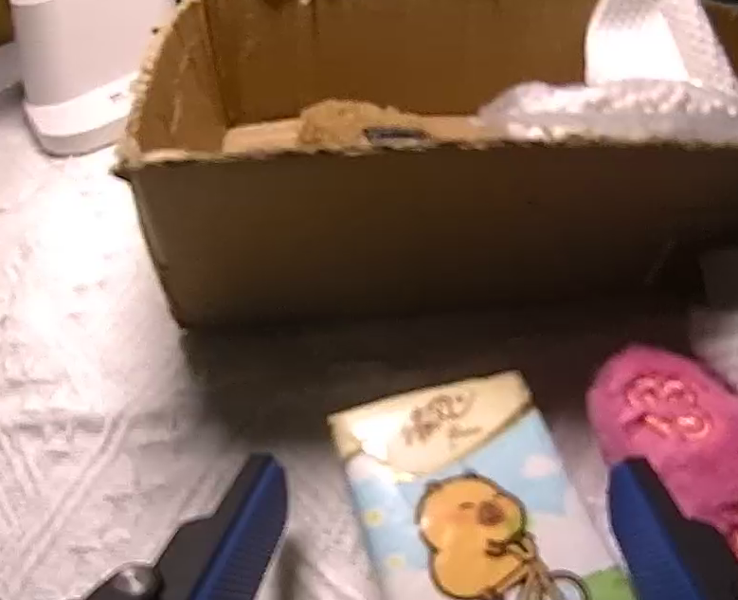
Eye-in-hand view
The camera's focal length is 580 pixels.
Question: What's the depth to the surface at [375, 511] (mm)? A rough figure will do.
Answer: Approx. 107 millimeters.

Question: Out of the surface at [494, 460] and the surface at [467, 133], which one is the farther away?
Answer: The surface at [467, 133].

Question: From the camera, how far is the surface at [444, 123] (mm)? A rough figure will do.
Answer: Approx. 243 millimeters.

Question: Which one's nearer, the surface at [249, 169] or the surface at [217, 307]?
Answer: The surface at [249, 169].

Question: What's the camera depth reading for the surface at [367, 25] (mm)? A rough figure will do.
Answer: Approx. 216 millimeters.

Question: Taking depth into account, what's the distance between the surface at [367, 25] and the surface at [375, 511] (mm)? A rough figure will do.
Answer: Approx. 187 millimeters.

